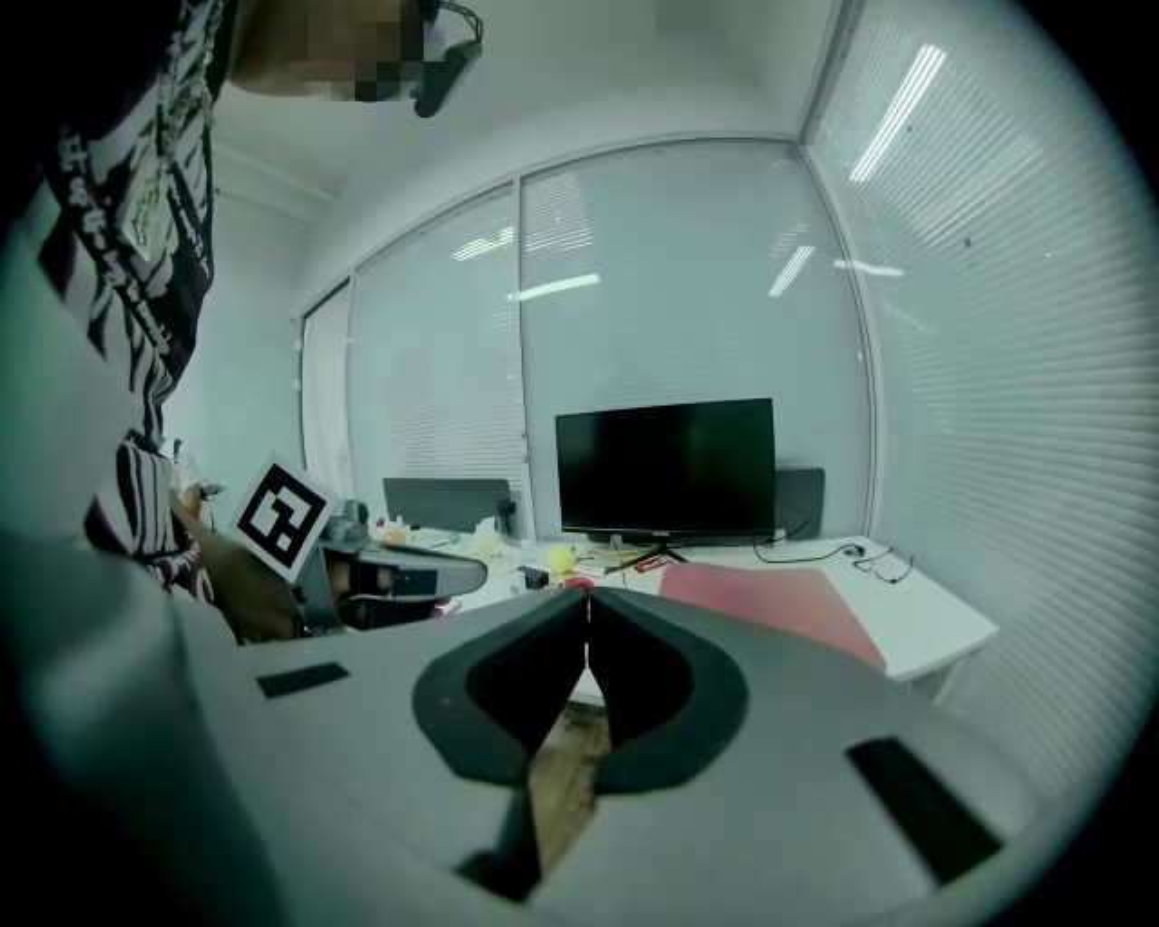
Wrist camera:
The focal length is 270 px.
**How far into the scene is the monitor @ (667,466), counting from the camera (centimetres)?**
around 72.7 centimetres

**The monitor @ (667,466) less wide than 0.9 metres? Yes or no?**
yes

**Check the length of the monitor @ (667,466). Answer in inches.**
around 23.8 inches

